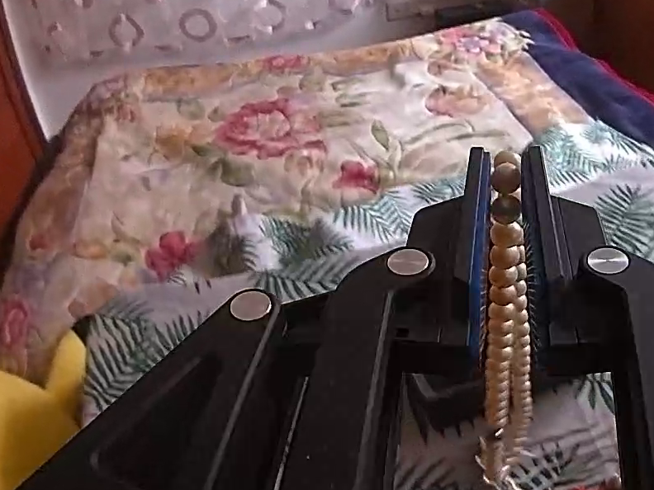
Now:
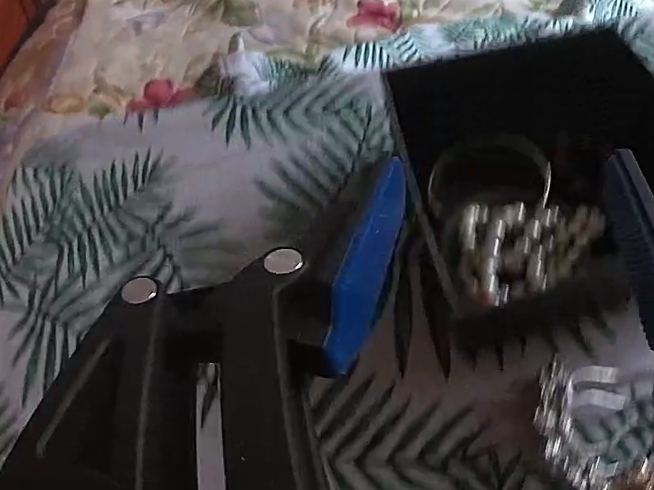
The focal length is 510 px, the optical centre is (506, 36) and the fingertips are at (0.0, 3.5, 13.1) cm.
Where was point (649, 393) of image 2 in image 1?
[553, 449]
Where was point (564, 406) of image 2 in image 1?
[498, 457]
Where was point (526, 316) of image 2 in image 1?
[473, 404]
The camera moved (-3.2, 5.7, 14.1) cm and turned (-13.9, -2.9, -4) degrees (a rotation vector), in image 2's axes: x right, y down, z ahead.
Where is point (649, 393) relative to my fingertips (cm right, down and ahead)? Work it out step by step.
In image 1: (553, 449)
Lens distortion: too large to triangulate
Depth by eye ≈ 16.8 cm
Right of the camera ≈ 6.0 cm
Down from the camera ≈ 14.9 cm
From the fingertips = (right, down, depth) - fingertips = (6.0, 14.9, 16.8) - (0.0, 3.5, 13.1) = (6.0, 11.4, 3.7) cm
Between the fingers? no
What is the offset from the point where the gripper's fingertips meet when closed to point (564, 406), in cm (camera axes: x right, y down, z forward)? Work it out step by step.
In image 1: (498, 457)
Lens distortion: too large to triangulate
Depth by eye ≈ 16.4 cm
Right of the camera ≈ 2.3 cm
Down from the camera ≈ 14.9 cm
From the fingertips = (right, down, depth) - fingertips = (2.3, 14.9, 16.4) - (0.0, 3.5, 13.1) = (2.3, 11.4, 3.3) cm
Between the fingers? no
